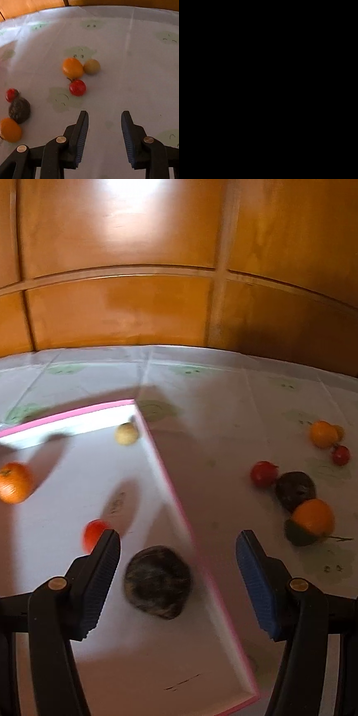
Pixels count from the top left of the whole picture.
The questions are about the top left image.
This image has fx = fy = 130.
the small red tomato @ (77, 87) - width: 1.0 inches
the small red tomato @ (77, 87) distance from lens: 7.6 inches
